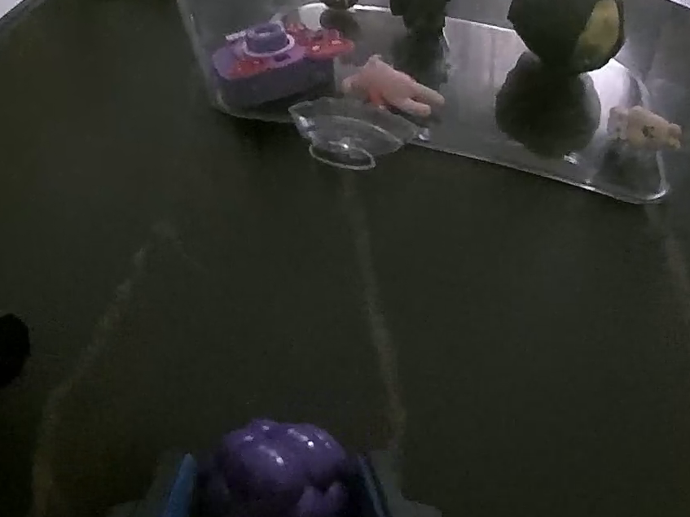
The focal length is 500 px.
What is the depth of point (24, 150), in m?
0.24
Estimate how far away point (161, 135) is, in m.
0.22
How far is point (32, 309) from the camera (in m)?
0.18
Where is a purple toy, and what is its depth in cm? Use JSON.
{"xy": [272, 487], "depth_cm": 10.3}
